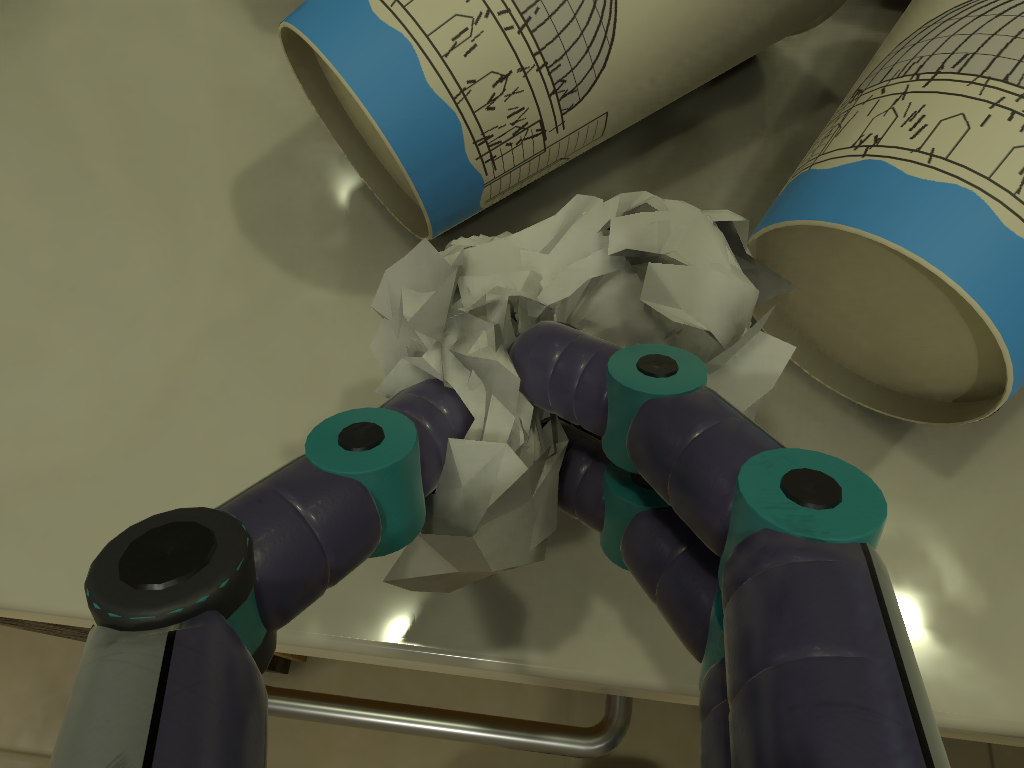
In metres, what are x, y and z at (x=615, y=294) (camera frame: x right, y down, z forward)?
(0.017, -0.014, 0.116)

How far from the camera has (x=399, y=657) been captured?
0.15m

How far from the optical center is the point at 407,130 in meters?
0.15

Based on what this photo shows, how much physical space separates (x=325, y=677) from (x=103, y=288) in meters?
1.02

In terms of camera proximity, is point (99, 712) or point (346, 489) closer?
point (99, 712)

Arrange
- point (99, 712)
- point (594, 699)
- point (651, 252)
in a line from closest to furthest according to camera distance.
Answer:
1. point (99, 712)
2. point (651, 252)
3. point (594, 699)

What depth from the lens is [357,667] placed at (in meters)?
1.09

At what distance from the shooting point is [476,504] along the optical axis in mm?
101

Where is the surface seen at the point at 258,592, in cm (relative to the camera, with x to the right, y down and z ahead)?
(-2.9, 2.4, 8.2)

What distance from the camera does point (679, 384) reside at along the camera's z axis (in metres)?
0.09

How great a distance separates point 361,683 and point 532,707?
0.849 feet

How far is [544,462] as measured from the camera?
0.351 ft

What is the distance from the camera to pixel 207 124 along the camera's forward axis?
21.9 centimetres

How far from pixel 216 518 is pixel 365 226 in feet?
0.43

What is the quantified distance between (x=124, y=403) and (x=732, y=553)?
0.16m

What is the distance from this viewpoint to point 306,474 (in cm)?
9.2

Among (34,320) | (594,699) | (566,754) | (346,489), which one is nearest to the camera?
(346,489)

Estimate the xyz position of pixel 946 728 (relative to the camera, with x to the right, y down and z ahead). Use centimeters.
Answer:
(8.9, 7.0, 14.6)

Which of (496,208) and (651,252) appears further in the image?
(496,208)

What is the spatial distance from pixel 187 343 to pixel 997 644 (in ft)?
0.66

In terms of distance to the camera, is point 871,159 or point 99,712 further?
point 871,159

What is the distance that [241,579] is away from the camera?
0.256 ft

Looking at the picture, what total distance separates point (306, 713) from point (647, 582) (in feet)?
0.67
